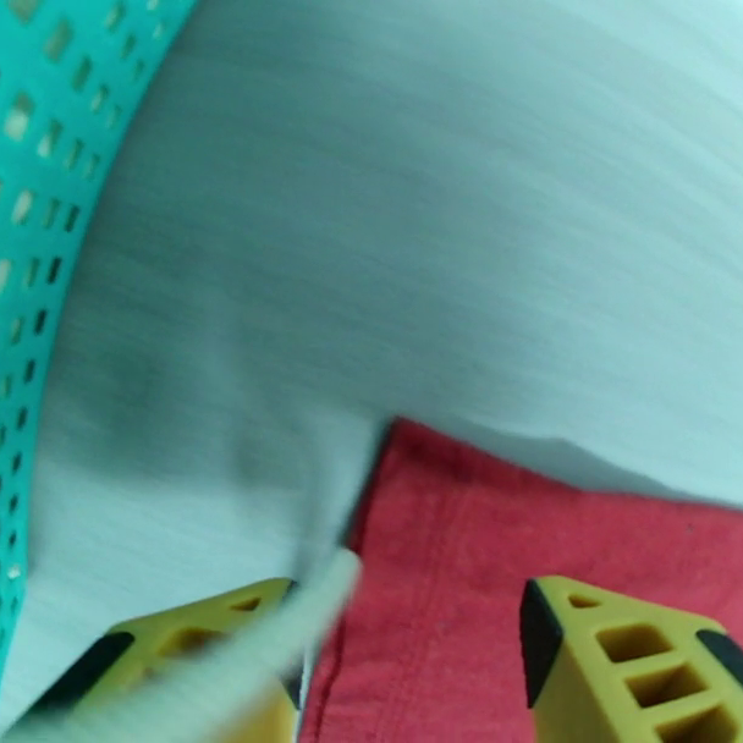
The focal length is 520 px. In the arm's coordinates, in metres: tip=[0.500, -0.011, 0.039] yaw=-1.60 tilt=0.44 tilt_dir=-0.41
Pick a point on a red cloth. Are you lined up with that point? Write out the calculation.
Red cloth: pixel (422, 664)
Spot straight below the gripper: (382, 556)
Error right in the image ~ 0.011 m
Error up in the image ~ -0.037 m
Image right, in the arm's axes = (cos(yaw), sin(yaw)) = (cos(-1.60), sin(-1.60)) = (-0.029, -1.000)
Image up, in the arm's axes = (-sin(yaw), cos(yaw)) = (1.000, -0.029)
Move = error right * image right + error up * image up = 0.011 * (-0.029, -1.000) + (-0.037) * (1.000, -0.029) = (-0.037, -0.010) m
Goal = tip + move = (0.500, -0.011) + (-0.037, -0.010) = (0.463, -0.021) m
Length of the move = sqrt((-0.037)**2 + (-0.010)**2) = 0.038 m
Lined up (within 0.02 m)? 0.038 >= 0.02, so no
